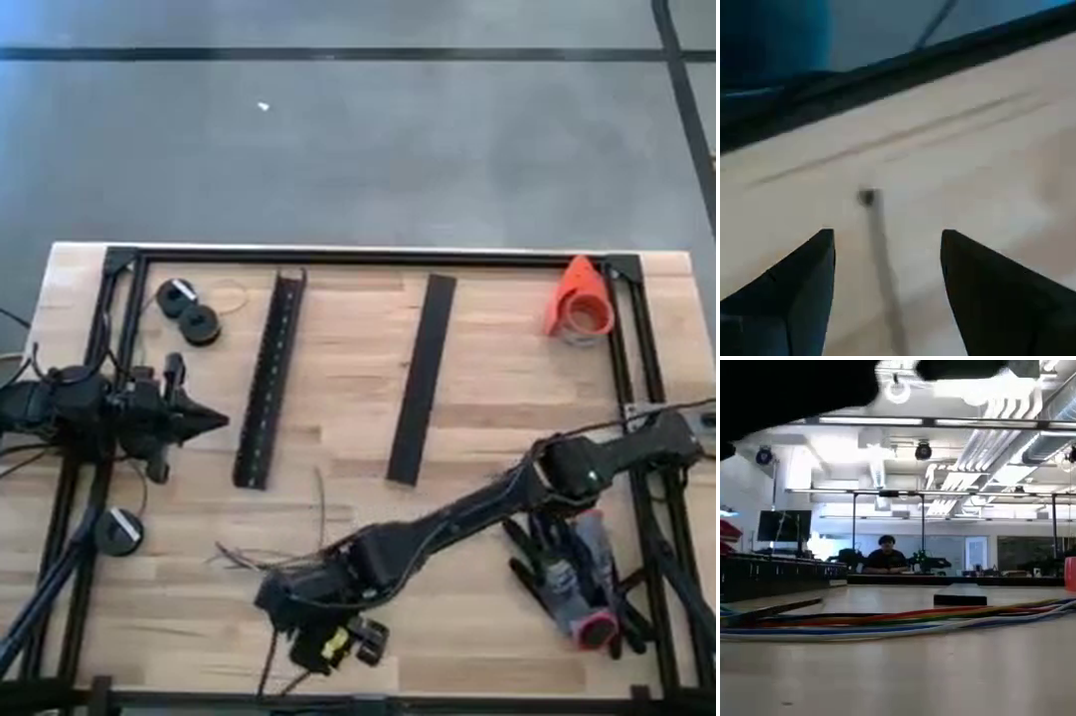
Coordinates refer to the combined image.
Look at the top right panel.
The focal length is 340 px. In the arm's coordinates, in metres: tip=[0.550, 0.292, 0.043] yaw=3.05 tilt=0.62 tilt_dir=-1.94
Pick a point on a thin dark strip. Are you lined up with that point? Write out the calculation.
Thin dark strip: at (881, 263)
Going straight down, the gripper lands at: (865, 251)
Error right in the image ≈ 0.007 m
Error up in the image ≈ -0.005 m
Image right, in the arm's axes = (cos(yaw), sin(yaw)) = (cos(3.05), sin(3.05)) = (-0.996, 0.091)
Image up, in the arm's axes = (-sin(yaw), cos(yaw)) = (-0.091, -0.996)
Move = error right × image right + error up × image up = 0.007 × (-0.996, 0.091) + (-0.005) × (-0.091, -0.996) = (-0.007, 0.006) m
Goal = tip + move = (0.550, 0.292) + (-0.007, 0.006) = (0.543, 0.298) m
Distance to move = √((-0.007)² + 0.006²) = 0.009 m
Lined up (within 0.02 m)? 0.009 < 0.02, so yes
